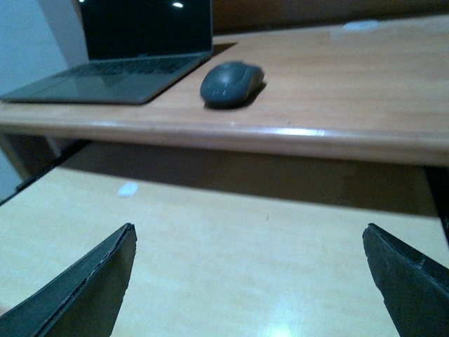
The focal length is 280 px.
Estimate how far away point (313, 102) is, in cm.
30.1
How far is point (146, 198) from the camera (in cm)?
34.1
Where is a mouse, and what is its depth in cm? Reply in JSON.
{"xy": [231, 82], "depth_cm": 30.1}
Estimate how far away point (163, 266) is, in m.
0.26
